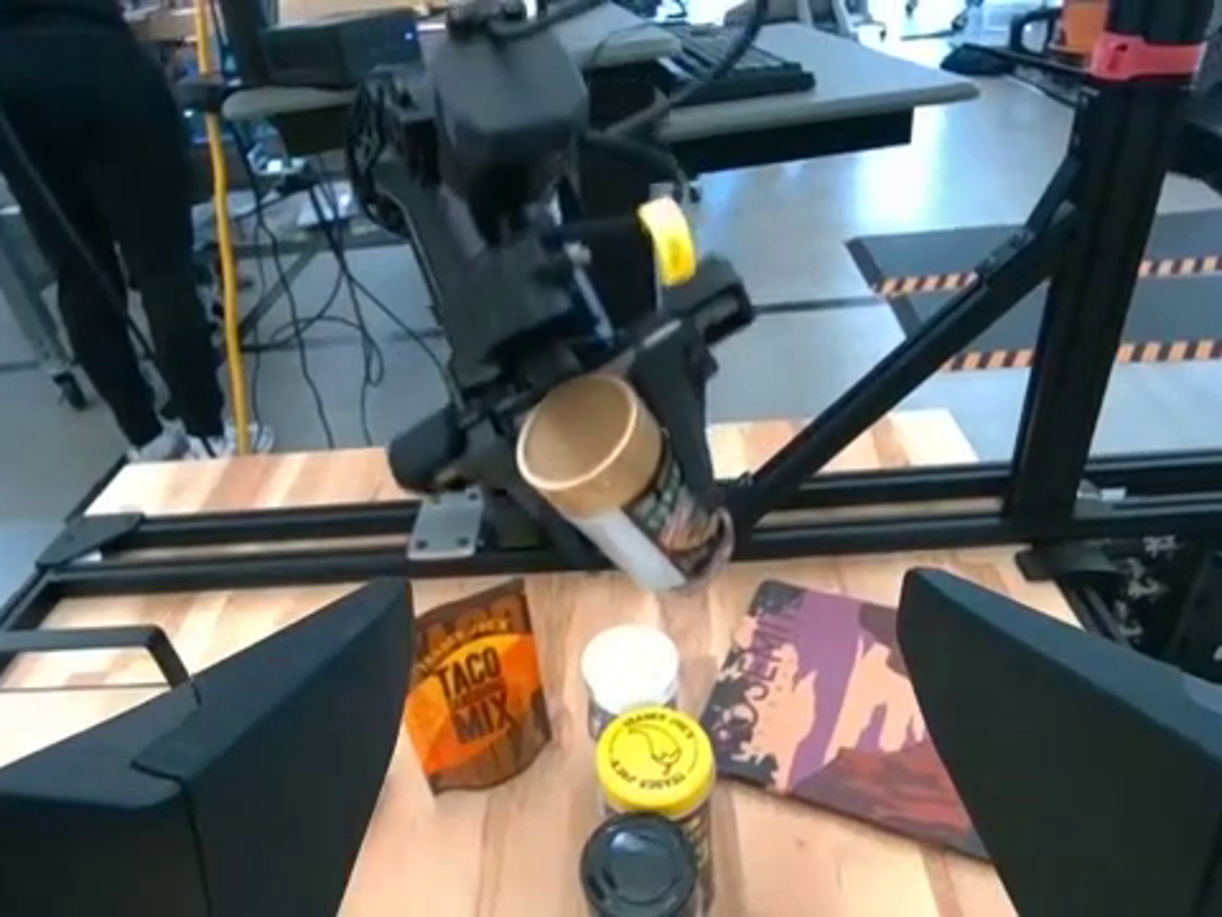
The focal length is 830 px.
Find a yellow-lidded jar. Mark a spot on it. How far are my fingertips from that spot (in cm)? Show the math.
Where the fingertips would meet: at (671, 611), depth ≈ 11.0 cm
Yellow-lidded jar: at (653, 755), depth ≈ 34.0 cm
Forward = object depth - fingertip depth = 34.0 - 11.0 = 23.0 cm
Right of the fingertips ≈ 1.4 cm
Down from the fingertips ≈ 10.0 cm
Distance = √(forward² + right² + down²) = √(23.0² + 1.4² + 10.0²) = 25.1 cm
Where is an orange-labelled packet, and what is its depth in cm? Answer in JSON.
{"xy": [477, 709], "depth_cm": 43.5}
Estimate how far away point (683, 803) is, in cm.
32.8
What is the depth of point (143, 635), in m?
0.325
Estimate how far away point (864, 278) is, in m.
2.688
